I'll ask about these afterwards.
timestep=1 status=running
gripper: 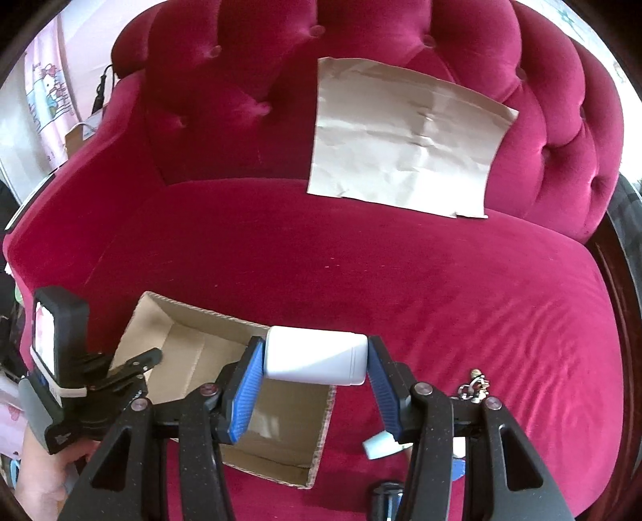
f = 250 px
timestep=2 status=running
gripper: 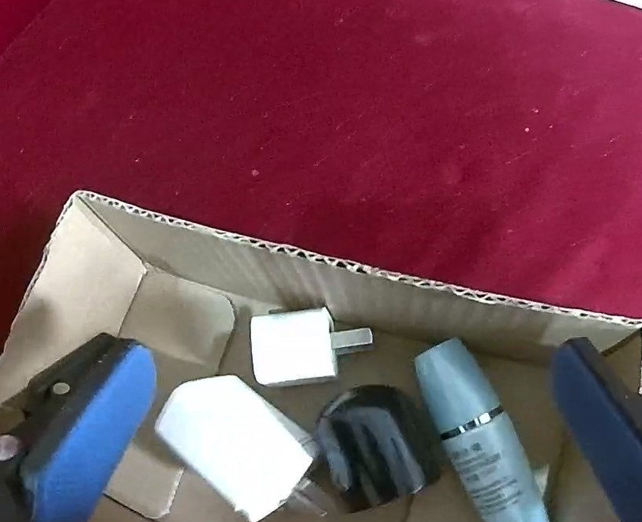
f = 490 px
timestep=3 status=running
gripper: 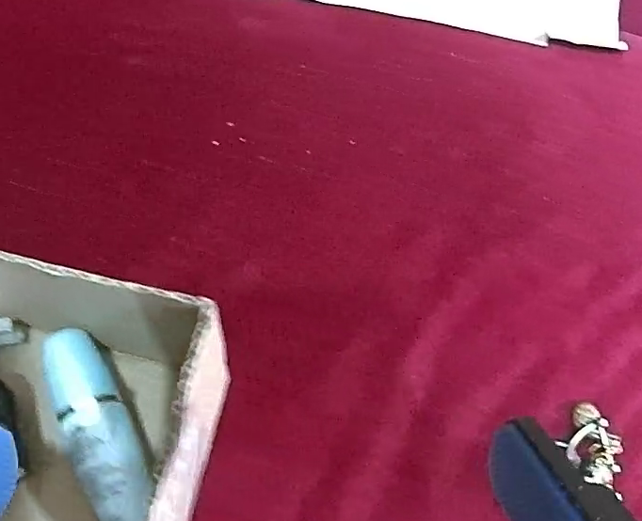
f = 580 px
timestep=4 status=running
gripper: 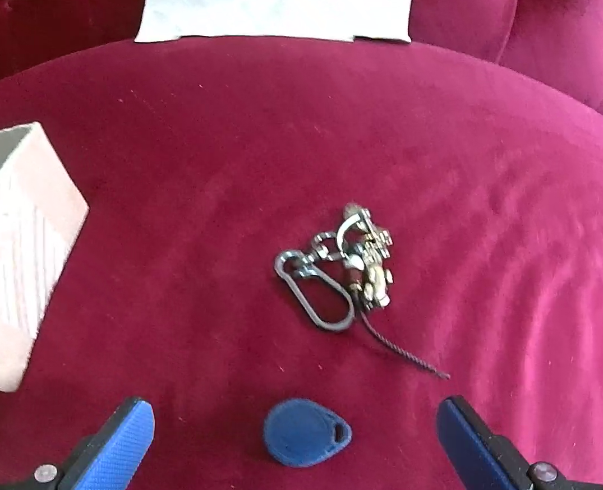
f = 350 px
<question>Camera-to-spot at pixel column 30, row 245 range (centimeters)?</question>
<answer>Looking through the camera, the spot at pixel column 30, row 245 is about 12.8 cm away.</answer>
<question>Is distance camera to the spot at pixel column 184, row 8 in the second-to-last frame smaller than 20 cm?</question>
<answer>no</answer>
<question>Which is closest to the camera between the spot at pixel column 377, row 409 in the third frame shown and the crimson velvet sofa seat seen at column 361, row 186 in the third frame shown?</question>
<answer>Of the spot at pixel column 377, row 409 in the third frame shown and the crimson velvet sofa seat seen at column 361, row 186 in the third frame shown, the one in front from the camera's view is the spot at pixel column 377, row 409 in the third frame shown.</answer>
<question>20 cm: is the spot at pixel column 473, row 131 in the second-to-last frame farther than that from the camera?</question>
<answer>yes</answer>
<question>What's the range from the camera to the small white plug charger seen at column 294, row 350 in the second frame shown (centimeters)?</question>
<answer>The scene depth at the small white plug charger seen at column 294, row 350 in the second frame shown is 17.7 cm.</answer>
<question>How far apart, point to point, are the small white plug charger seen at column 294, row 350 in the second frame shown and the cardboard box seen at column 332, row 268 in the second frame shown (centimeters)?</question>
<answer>Measured point to point, the small white plug charger seen at column 294, row 350 in the second frame shown and the cardboard box seen at column 332, row 268 in the second frame shown are 4.4 cm apart.</answer>
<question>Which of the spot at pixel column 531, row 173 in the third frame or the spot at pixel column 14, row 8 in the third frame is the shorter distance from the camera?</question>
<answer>Of the spot at pixel column 14, row 8 in the third frame and the spot at pixel column 531, row 173 in the third frame, the one nearer the lens is the spot at pixel column 531, row 173 in the third frame.</answer>
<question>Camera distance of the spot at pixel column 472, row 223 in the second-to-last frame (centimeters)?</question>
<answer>In camera coordinates, the spot at pixel column 472, row 223 in the second-to-last frame has a depth of 27.1 cm.</answer>
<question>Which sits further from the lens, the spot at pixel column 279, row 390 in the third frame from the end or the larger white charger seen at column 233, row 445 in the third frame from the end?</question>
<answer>Comparing how far the larger white charger seen at column 233, row 445 in the third frame from the end and the spot at pixel column 279, row 390 in the third frame from the end are from the camera, the farther is the spot at pixel column 279, row 390 in the third frame from the end.</answer>
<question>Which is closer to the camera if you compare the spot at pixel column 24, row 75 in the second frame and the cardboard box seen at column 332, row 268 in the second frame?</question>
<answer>Measured from the camera, the closer of the spot at pixel column 24, row 75 in the second frame and the cardboard box seen at column 332, row 268 in the second frame is the cardboard box seen at column 332, row 268 in the second frame.</answer>
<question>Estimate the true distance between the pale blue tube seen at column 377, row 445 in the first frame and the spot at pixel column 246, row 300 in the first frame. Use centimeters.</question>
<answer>The spot at pixel column 246, row 300 in the first frame lies at a distance from the pale blue tube seen at column 377, row 445 in the first frame of about 20.8 cm.</answer>
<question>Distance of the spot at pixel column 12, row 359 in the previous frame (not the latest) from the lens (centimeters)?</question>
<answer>The camera is separated from the spot at pixel column 12, row 359 in the previous frame (not the latest) by 21.8 cm.</answer>
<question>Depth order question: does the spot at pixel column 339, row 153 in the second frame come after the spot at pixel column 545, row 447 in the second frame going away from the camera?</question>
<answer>yes</answer>
